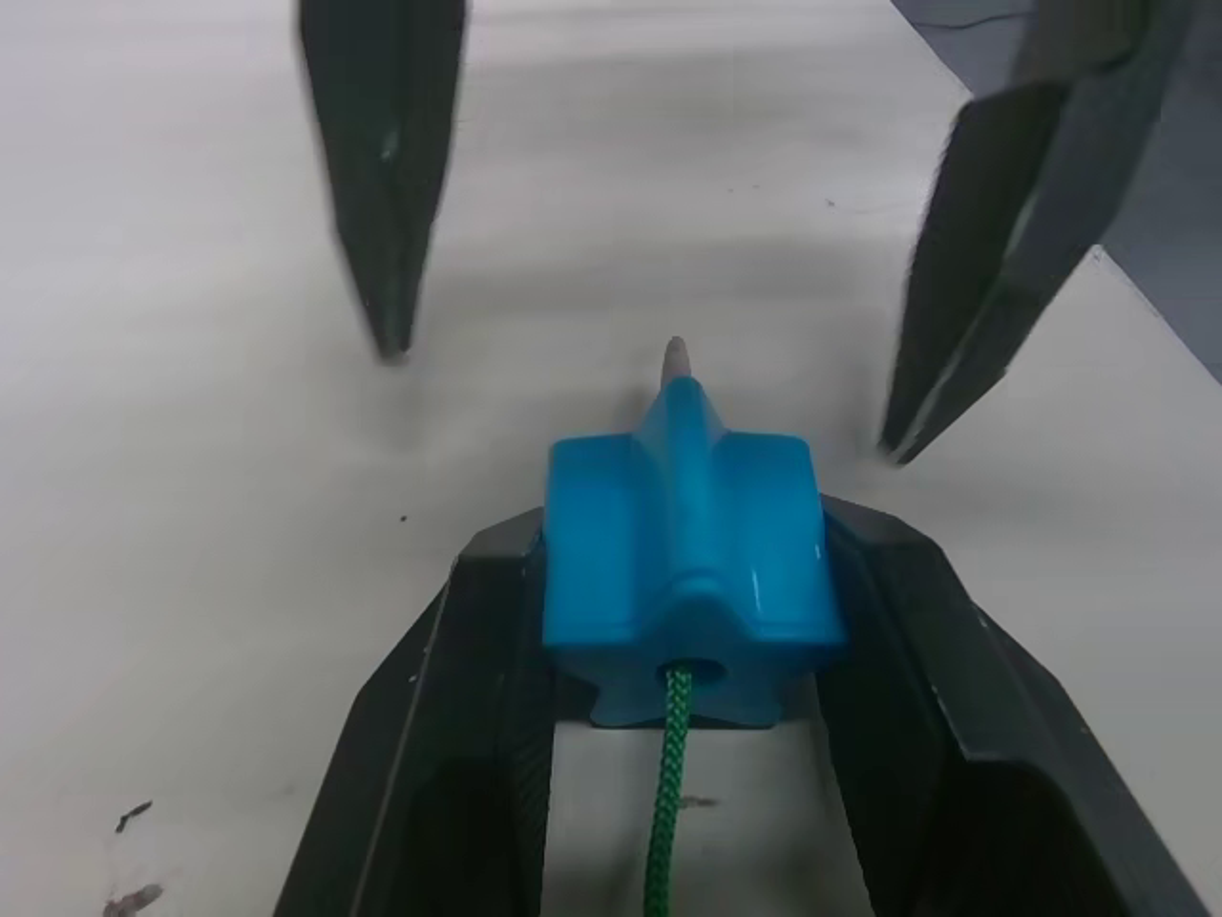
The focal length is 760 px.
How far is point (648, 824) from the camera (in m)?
0.084
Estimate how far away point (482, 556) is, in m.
0.075
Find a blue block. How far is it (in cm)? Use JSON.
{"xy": [684, 520], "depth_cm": 7.3}
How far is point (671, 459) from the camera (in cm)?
7.8
